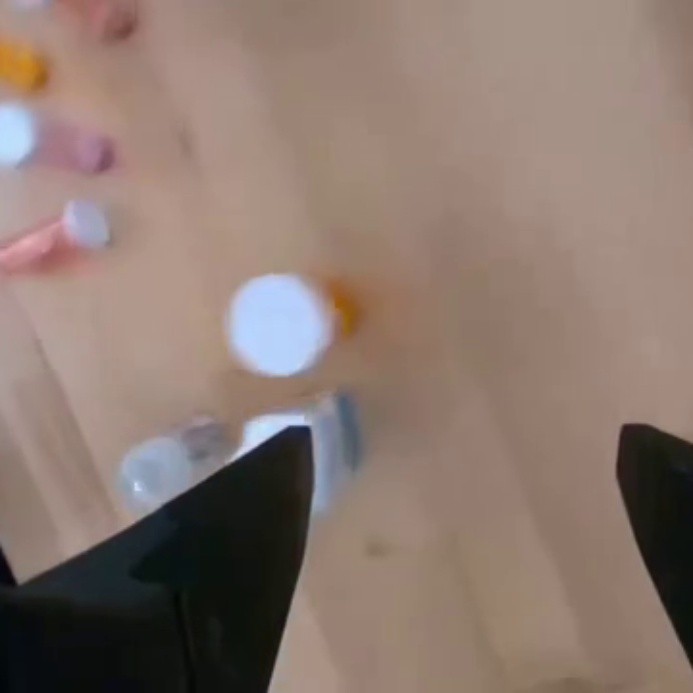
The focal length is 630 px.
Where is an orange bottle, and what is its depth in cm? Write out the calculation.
Pixel: (285, 320)
Edge pixels: (292, 274), (292, 374)
Size in the image = 374 - 274 = 100 px
Actual size: about 4.4 cm
Distance from the camera = focal length * actual size / size in the image = 630 * 4.4 / 100 = 27.7 cm
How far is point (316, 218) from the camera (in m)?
0.329
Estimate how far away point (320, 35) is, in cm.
31.5
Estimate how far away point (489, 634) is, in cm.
34.6
